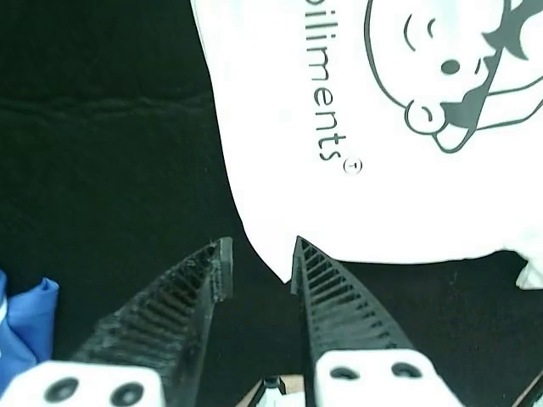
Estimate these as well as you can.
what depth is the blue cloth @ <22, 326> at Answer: Approx. 26.4 cm.
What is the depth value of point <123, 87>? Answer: Approx. 23.5 cm.
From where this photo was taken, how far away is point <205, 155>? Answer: Approx. 24.2 cm.
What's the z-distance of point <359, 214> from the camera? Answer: Approx. 24.8 cm.
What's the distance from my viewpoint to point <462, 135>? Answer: Approx. 23.3 cm.
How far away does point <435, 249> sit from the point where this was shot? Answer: Approx. 24.8 cm.
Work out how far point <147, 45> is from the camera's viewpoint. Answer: Approx. 23.1 cm.
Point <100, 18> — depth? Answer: Approx. 22.7 cm.
